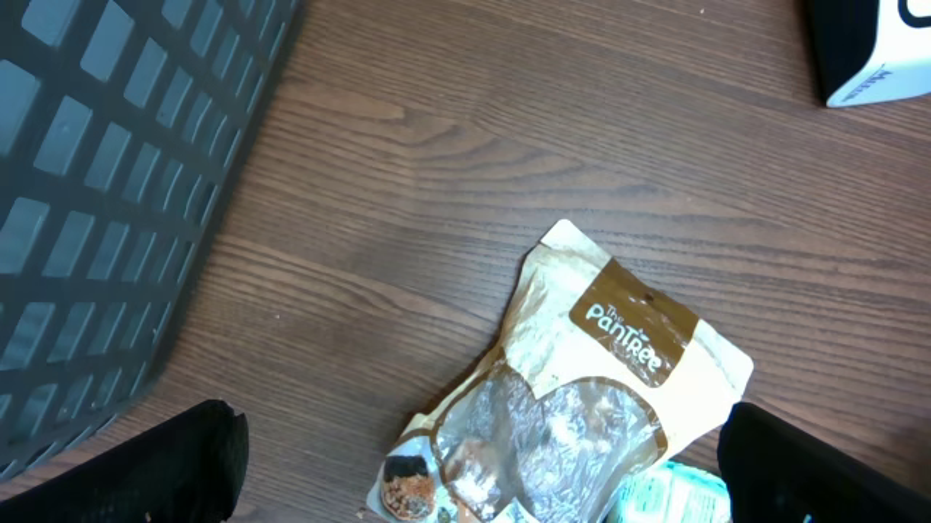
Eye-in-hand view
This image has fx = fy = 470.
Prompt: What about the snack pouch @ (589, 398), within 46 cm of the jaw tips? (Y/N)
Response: Y

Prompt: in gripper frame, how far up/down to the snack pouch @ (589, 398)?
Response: 12.7 cm down

